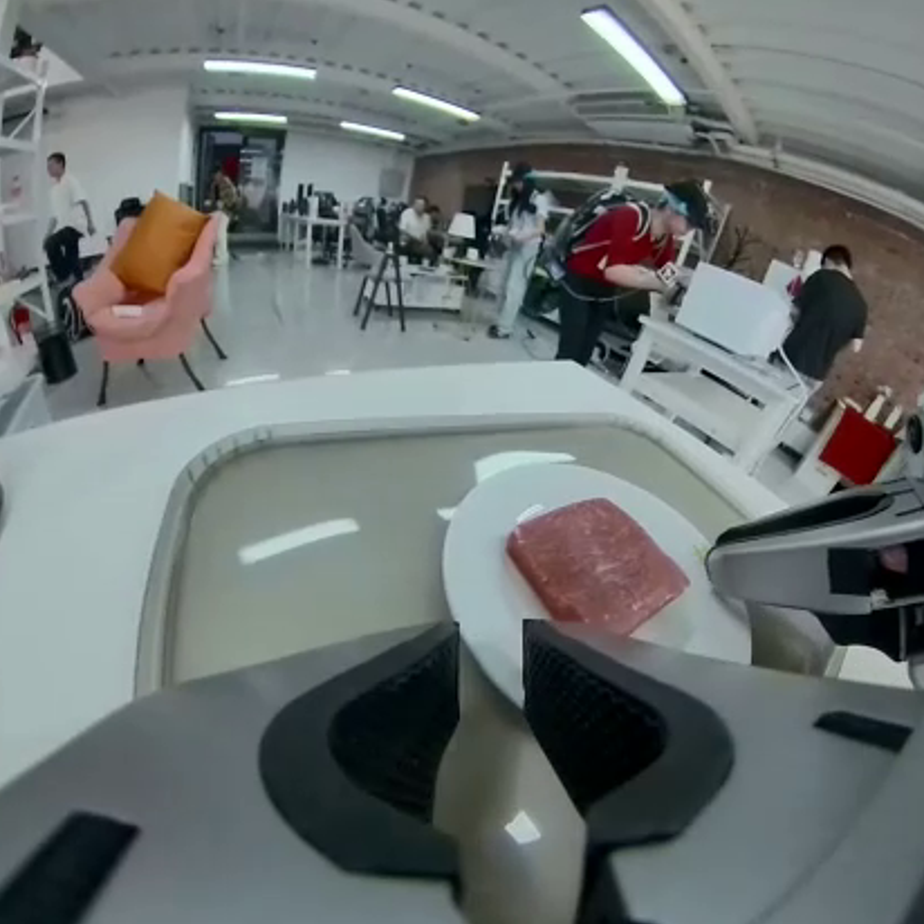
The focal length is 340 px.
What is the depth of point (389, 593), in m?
0.130
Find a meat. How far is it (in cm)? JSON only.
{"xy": [593, 566], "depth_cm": 12.9}
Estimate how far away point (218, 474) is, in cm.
14.9
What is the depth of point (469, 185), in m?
4.780
